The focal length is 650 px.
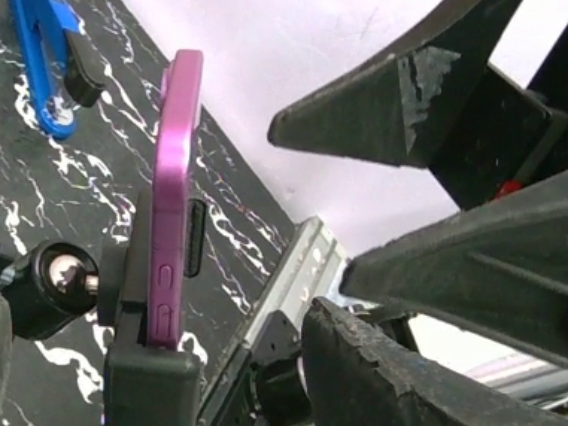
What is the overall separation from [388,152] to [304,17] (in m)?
0.445

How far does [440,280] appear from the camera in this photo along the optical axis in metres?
0.198

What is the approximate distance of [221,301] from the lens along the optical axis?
58.8 cm

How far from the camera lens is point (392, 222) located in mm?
783

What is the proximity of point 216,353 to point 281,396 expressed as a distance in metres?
0.065

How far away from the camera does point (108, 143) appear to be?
1.844 ft

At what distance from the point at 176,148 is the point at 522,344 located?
0.127 m

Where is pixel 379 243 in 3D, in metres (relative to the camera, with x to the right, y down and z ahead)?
(0.109, 0.037, 0.801)

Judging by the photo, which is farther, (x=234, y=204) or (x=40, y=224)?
(x=234, y=204)

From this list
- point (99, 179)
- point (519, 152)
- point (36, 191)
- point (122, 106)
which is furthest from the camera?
point (122, 106)

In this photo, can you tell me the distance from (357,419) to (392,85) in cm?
18.1

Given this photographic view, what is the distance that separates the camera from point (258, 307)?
62.9cm

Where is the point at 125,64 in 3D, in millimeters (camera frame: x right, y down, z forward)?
(-162, -152, 645)

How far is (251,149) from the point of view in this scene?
2.522 feet

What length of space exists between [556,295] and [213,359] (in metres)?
0.377

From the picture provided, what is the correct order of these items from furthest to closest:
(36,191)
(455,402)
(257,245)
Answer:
(257,245)
(36,191)
(455,402)

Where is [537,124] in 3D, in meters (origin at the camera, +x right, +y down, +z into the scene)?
(0.089, -0.032, 0.253)

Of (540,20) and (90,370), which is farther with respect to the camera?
(540,20)

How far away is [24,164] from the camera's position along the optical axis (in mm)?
470

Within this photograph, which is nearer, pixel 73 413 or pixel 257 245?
pixel 73 413

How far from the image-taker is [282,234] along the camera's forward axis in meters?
0.738

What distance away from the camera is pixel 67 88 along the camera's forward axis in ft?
1.605

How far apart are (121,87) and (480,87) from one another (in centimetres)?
42.2
